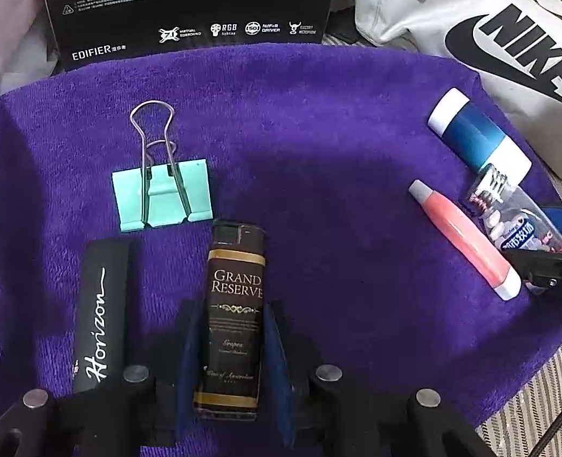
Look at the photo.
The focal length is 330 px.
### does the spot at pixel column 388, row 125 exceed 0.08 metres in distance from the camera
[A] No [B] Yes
B

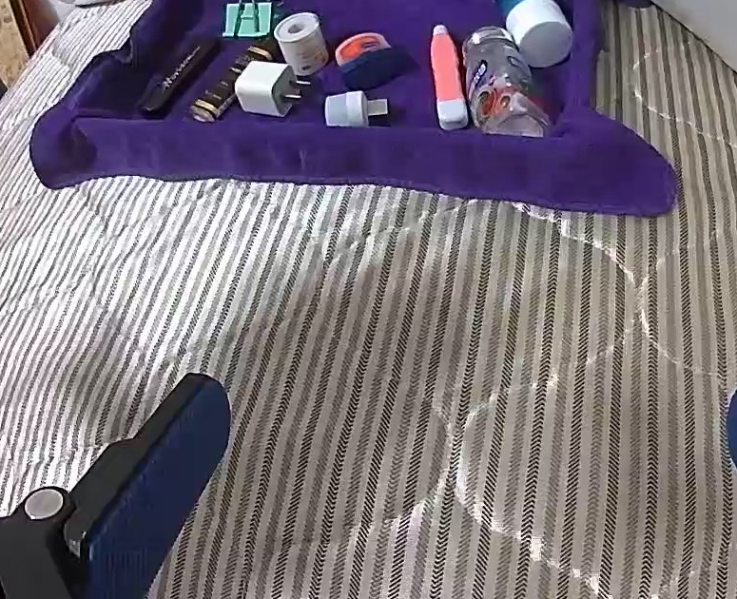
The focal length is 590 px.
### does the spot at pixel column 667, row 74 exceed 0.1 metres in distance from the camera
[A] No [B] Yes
B

